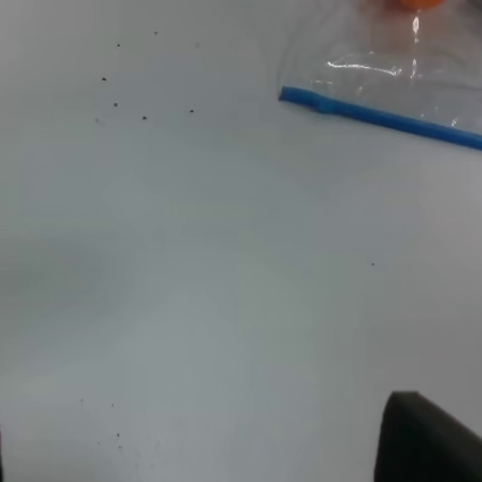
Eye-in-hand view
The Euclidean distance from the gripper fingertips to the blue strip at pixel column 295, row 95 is 16.4 in.
